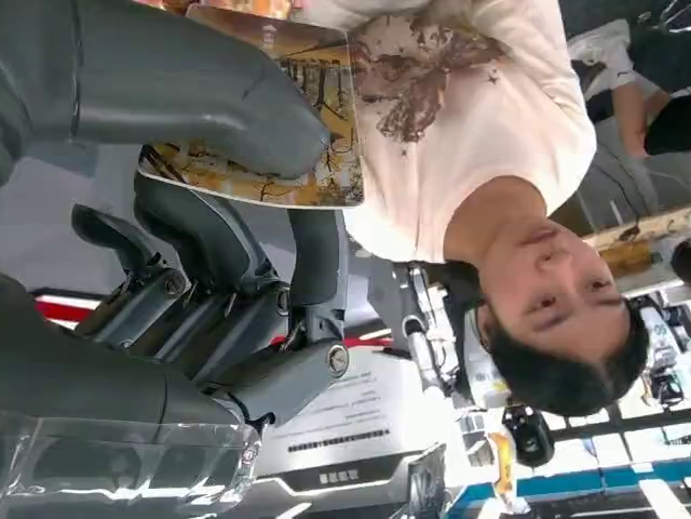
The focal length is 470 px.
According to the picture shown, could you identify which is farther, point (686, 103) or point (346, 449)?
point (346, 449)

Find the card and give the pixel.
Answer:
[342,119]

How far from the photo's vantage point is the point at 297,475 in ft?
23.68

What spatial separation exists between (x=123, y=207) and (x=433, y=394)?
1356 mm

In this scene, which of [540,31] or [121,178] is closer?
[540,31]

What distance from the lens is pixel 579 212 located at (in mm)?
2284

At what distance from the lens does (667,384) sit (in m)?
3.50

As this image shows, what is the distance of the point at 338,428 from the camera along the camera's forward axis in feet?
23.63

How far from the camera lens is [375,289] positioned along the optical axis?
348.1 cm

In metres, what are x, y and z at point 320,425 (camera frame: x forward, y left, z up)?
(7.342, 0.412, -2.621)

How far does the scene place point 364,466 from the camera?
679.3 centimetres

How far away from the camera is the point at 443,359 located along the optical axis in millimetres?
1951

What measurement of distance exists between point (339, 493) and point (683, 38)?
667.4 cm

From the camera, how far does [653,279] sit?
2.42m

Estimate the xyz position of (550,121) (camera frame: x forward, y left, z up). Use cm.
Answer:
(70.6, -29.8, 20.2)

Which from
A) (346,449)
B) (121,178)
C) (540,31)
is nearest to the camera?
(540,31)

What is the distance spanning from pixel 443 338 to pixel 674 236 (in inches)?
52.25

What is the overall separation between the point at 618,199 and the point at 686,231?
36.8cm
